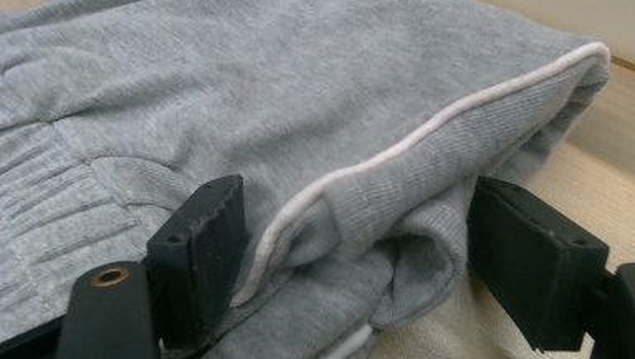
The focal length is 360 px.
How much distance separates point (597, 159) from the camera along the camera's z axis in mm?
113

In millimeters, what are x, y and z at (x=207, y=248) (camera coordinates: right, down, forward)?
(-21, 13, 69)

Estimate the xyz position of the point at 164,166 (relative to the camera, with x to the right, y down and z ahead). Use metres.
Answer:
(-0.043, -0.004, 0.101)

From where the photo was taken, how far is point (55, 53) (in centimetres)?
13.6

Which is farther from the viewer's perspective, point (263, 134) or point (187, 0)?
point (187, 0)

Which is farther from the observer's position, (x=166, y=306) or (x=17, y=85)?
(x=17, y=85)

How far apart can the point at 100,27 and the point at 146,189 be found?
0.301 ft

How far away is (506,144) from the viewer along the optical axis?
7.9cm

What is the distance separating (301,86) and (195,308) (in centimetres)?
6.9

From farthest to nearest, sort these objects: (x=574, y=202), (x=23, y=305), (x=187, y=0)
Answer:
(x=187, y=0)
(x=574, y=202)
(x=23, y=305)

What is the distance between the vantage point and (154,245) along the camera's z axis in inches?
2.49

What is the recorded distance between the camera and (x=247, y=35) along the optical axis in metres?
0.132

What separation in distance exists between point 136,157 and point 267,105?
40 mm

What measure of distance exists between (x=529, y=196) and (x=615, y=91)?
8.0cm

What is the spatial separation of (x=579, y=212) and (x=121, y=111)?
0.480ft

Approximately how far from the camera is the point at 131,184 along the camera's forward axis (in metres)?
0.098

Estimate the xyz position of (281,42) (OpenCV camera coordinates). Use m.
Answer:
(-0.012, -0.048, 0.125)

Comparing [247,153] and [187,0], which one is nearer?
[247,153]

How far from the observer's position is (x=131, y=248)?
0.292 ft

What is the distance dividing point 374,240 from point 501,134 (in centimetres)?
3.6

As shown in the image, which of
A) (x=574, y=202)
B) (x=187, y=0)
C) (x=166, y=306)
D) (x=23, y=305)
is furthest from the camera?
(x=187, y=0)

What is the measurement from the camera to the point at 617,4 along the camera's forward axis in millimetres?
112

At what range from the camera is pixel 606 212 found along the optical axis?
0.345 ft
